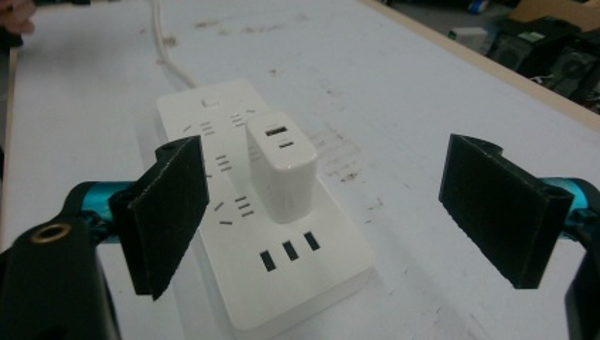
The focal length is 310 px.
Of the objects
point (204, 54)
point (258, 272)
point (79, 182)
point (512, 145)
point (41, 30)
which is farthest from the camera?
point (41, 30)

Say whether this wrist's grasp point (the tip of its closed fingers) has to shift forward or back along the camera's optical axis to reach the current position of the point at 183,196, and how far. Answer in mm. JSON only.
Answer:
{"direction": "back", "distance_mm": 22}

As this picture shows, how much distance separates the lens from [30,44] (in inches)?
15.22

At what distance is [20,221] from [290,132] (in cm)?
20.3

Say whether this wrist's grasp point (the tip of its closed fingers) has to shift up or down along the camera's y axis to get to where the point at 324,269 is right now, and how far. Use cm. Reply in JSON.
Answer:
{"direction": "down", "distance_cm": 4.8}

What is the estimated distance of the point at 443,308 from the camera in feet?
0.608

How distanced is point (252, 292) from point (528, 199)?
0.421 ft

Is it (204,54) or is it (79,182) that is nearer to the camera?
(79,182)

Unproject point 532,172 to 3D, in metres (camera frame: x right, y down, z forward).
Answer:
(0.205, 0.002, 0.269)

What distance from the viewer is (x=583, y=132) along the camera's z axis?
31.1 centimetres

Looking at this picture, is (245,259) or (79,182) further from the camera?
(79,182)

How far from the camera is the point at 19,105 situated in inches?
11.87

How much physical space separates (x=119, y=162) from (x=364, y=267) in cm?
21.3

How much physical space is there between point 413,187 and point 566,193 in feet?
0.612

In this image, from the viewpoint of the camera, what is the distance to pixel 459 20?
8.004ft

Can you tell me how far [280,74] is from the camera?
1.188ft

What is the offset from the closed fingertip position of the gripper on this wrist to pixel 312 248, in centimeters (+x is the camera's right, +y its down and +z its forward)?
(-0.2, 3.9, 6.3)

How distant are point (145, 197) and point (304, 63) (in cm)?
34.3

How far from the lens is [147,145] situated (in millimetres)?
270

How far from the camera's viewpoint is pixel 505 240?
0.078 meters

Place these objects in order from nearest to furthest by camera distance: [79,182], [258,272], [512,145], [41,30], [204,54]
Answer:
[258,272]
[79,182]
[512,145]
[204,54]
[41,30]

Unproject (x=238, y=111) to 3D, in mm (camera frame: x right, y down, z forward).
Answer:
(-52, -49, 259)

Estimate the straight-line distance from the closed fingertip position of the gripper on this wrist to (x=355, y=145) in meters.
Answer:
0.178

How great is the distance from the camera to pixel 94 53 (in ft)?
1.239

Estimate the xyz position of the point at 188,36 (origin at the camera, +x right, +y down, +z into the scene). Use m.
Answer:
(-0.152, -0.183, 0.421)

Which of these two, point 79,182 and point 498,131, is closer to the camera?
point 79,182

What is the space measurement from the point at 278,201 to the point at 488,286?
147 mm
